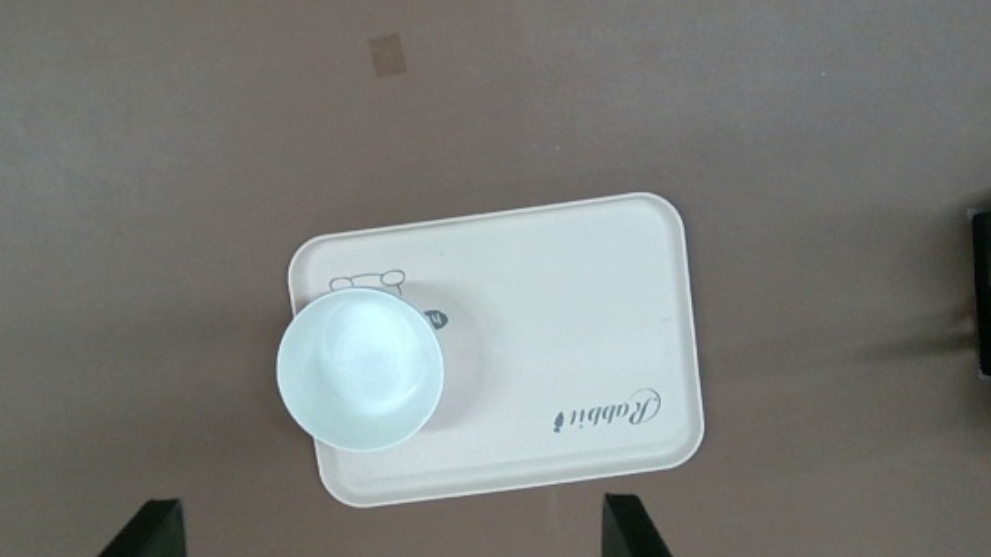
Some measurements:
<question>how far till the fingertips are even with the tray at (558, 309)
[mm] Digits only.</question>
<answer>382</answer>
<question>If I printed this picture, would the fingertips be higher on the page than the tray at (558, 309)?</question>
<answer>no</answer>
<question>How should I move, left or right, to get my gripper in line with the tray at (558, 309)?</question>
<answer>right</answer>
